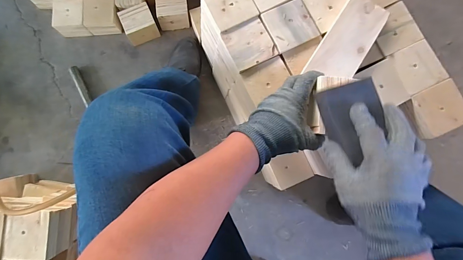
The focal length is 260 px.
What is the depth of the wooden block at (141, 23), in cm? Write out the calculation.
Opposite edges: (132, 6), (147, 42)
True size ≈ 11.9 cm
Size in the image = √((147 − 132)² + (42 − 6)²) = 39 px
Depth = focal length × true size / size in the image = 260 × 11.9 / 39 = 79.3 cm
